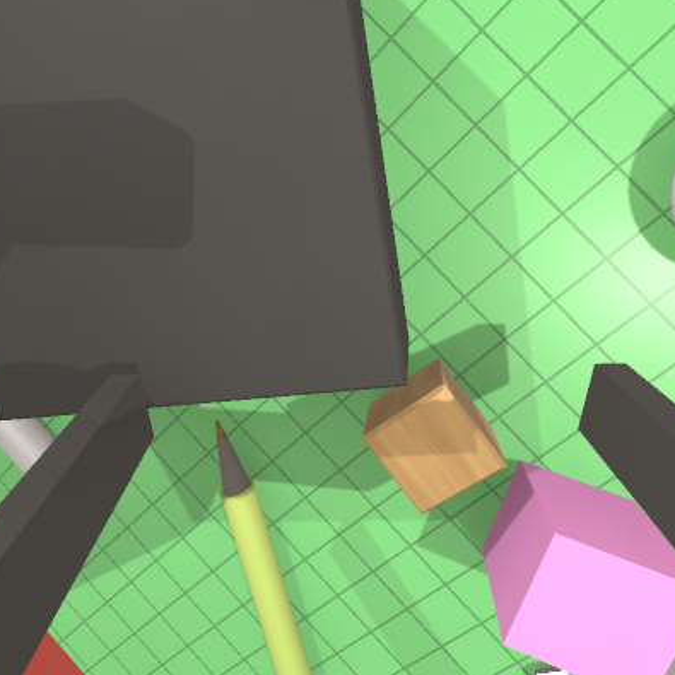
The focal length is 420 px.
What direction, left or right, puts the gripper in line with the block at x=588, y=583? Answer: Right, judging by the image.
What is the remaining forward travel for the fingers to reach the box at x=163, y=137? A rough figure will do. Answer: 0.02 meters from the fingertips.
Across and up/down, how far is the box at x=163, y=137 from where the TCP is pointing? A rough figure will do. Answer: Go 0.04 meters to the left and 0.06 meters up.
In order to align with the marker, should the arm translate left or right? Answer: The answer is left.
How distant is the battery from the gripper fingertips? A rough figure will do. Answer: About 0.14 meters straight-line.
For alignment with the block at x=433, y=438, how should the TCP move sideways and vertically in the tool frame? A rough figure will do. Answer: That's 0.02 meters to the right and 0.02 meters down.
